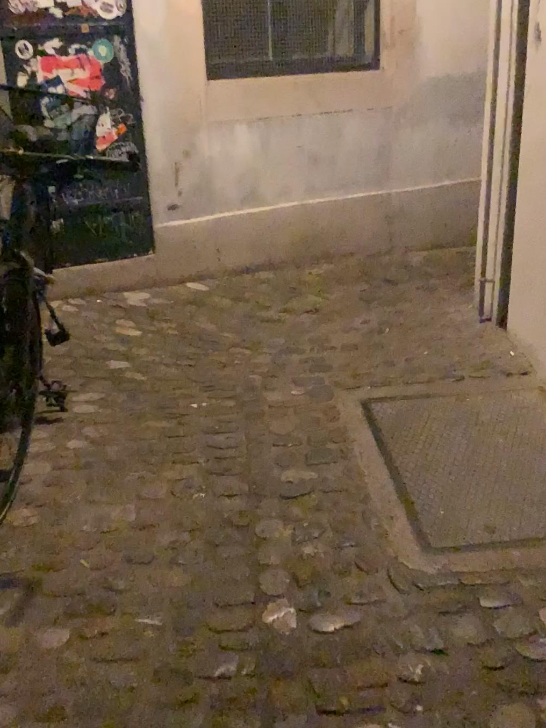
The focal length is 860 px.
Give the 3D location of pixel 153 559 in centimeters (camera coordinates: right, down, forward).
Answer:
(-30, 50, 218)

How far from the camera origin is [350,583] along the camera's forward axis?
2.07m

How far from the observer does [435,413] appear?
2.81m

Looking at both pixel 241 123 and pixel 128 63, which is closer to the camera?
pixel 128 63

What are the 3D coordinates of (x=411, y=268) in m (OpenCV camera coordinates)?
(0.73, -0.50, 4.54)

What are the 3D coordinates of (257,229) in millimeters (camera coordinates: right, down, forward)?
(-77, -690, 4400)

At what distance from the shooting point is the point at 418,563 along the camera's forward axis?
2.12 m

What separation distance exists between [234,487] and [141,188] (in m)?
1.95

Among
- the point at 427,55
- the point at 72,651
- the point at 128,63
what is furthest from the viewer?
the point at 427,55

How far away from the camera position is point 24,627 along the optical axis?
1.92m

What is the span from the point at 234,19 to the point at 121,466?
2.49 m

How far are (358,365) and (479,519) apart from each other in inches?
42.9

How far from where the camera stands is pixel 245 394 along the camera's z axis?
10.1 ft

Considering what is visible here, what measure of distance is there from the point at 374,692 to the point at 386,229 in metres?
3.35

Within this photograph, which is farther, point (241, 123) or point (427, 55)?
point (427, 55)

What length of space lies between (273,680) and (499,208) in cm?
228

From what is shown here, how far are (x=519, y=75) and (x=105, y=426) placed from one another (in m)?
1.92

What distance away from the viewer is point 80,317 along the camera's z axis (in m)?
3.76

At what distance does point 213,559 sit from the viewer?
2184 millimetres

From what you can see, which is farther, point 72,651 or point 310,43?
point 310,43

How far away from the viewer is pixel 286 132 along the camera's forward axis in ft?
14.3

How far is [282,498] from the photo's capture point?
243 centimetres

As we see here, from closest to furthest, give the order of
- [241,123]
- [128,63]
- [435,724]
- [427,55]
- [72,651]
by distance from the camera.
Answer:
1. [435,724]
2. [72,651]
3. [128,63]
4. [241,123]
5. [427,55]
